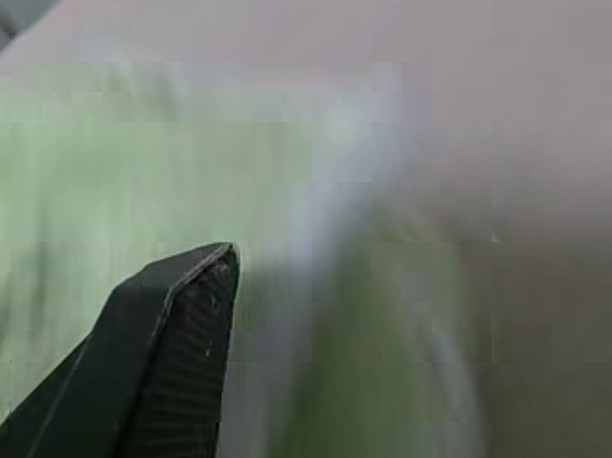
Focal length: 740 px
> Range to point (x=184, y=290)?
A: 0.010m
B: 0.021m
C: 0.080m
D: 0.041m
C
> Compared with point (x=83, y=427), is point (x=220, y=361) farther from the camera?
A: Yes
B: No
A
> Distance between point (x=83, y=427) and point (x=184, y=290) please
0.019m
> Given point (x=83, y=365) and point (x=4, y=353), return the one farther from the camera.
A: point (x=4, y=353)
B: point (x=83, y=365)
A
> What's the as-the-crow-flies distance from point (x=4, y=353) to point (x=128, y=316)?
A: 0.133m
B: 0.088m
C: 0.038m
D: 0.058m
D
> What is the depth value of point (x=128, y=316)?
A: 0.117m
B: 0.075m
B
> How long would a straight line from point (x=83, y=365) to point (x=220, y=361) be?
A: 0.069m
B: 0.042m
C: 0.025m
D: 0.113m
C
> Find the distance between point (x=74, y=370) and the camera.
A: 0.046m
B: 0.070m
B
